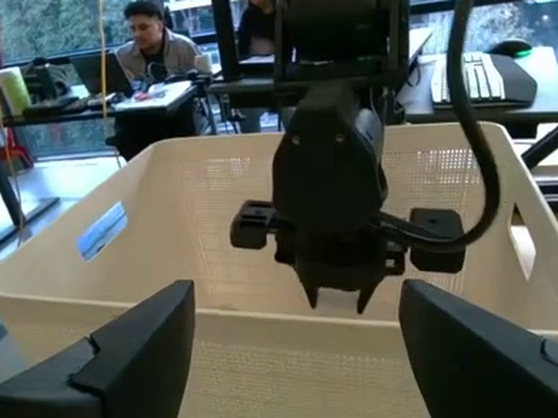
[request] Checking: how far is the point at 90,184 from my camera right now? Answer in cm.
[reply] The point at 90,184 sits about 334.9 cm away.
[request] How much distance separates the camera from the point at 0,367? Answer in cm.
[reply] About 175.1 cm.
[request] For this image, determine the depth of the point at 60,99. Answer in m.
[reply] Approximately 2.272 m.
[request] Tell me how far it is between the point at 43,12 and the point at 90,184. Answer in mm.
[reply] That's roughly 1326 mm.
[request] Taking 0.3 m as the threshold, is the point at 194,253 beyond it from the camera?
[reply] yes
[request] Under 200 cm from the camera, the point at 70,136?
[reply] no
